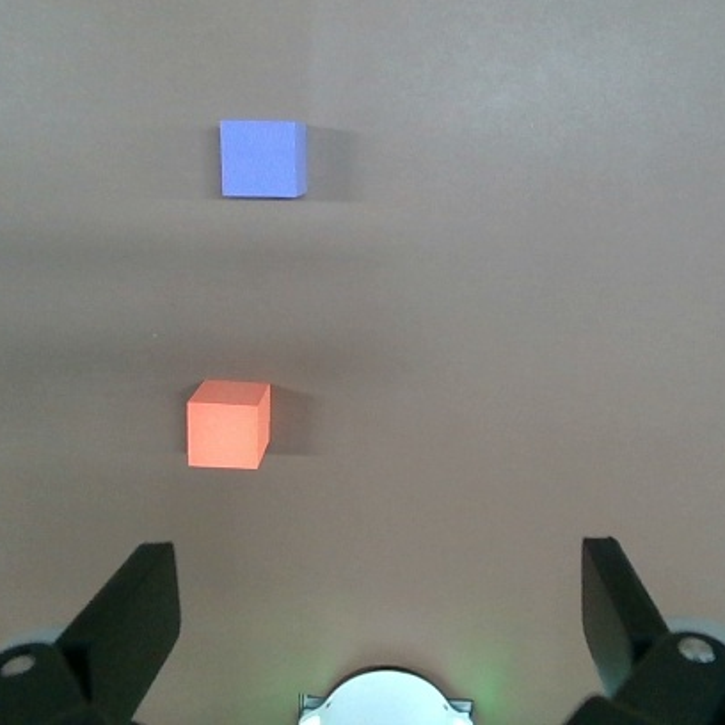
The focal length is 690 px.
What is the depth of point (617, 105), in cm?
60.6
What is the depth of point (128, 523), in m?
0.69
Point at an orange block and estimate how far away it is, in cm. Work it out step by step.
Location: (230, 413)
Opposite edges: (226, 466), (230, 380)
Apparent size = √((230 − 226)² + (466 − 380)²) = 86 px
Real size ≈ 7.8 cm
Distance from the camera = focal length × real size ÷ apparent size = 690 × 7.8 ÷ 86 = 62.6 cm
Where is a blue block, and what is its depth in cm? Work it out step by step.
Location: (262, 151)
Opposite edges: (223, 159), (304, 159)
Apparent size = 304 − 223 = 81 px
Real size ≈ 6.5 cm
Distance from the camera = focal length × real size ÷ apparent size = 690 × 6.5 ÷ 81 = 55.4 cm
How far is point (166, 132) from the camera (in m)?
0.60
